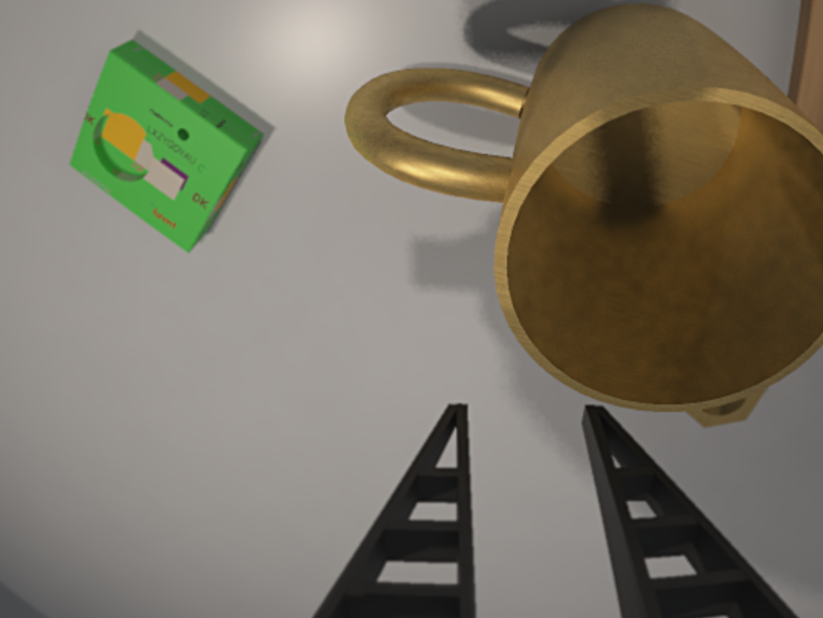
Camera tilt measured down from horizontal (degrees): 50
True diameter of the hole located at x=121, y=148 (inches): 1
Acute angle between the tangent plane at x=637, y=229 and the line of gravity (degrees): 2
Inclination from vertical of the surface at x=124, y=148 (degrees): 90
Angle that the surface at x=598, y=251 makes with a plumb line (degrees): 1
